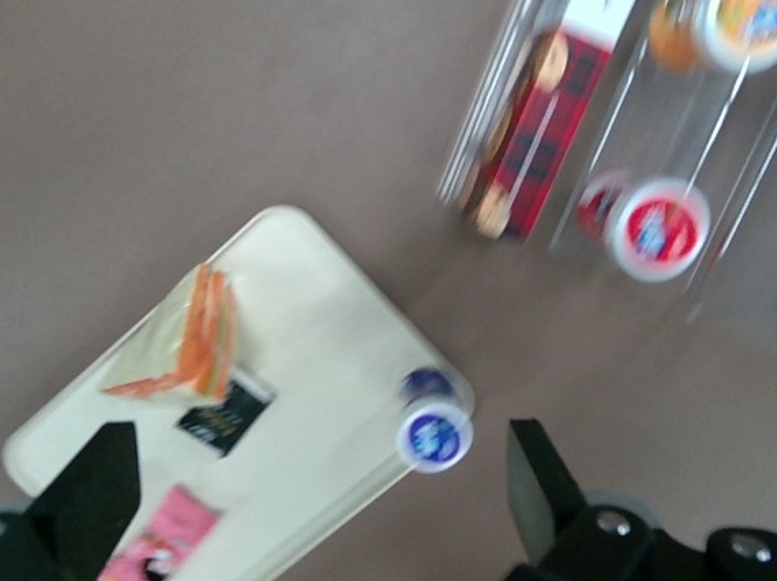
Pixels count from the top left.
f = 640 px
<question>If the gripper moves 700 mm in the direction it points, is it still short of the tray near 321,307, or not? Return a boolean.</question>
<answer>false</answer>
<question>Give the lateral move that would center the gripper on the tray near 321,307. (in mm) No need to be exact.</question>
<answer>left 34 mm</answer>
